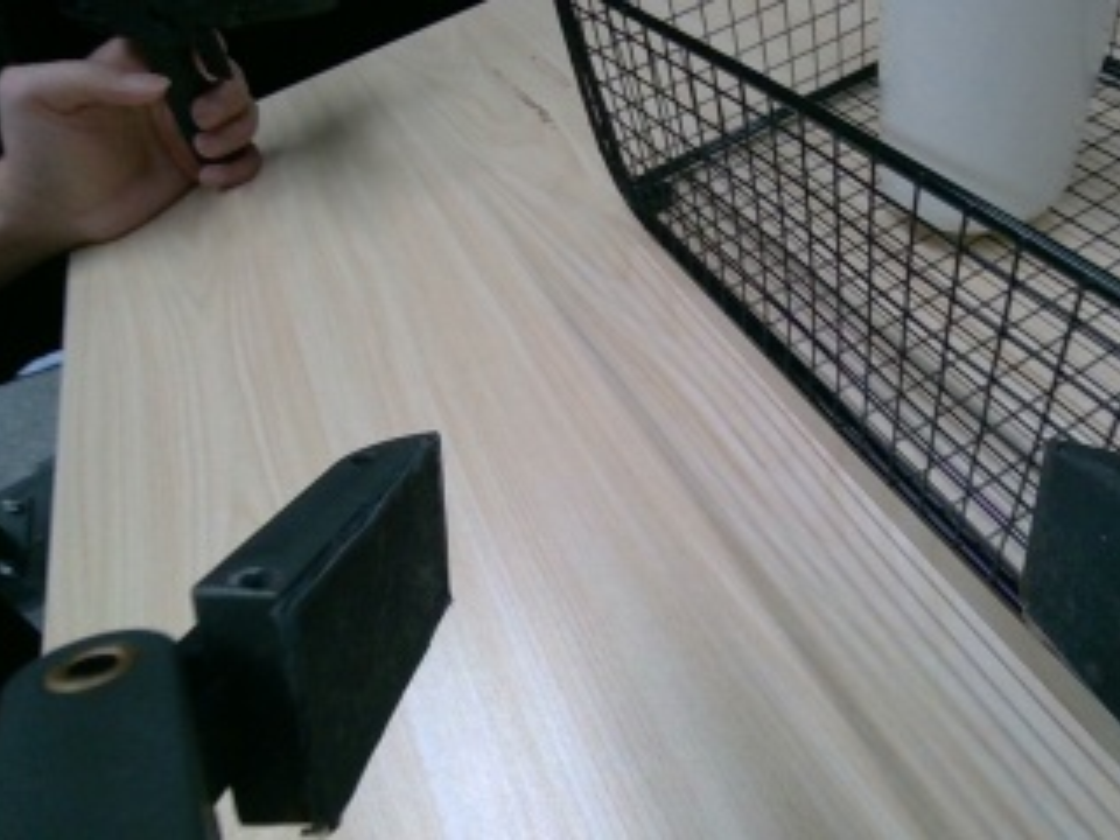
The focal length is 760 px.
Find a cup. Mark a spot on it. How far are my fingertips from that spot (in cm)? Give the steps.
Where the fingertips would meet: at (720, 464), depth: about 11.2 cm
Cup: at (988, 89), depth: about 22.3 cm
Forward = object depth - fingertip depth = 22.3 - 11.2 = 11.1 cm
Right of the fingertips: about 8.8 cm
Down from the fingertips: about -10.4 cm
Straight-line distance = sqrt(forward^2 + right^2 + down^2) = sqrt(11.1^2 + 8.8^2 + (-10.4)^2) = 17.6 cm
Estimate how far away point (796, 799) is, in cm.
17.6
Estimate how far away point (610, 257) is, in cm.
32.0
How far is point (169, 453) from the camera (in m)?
0.300
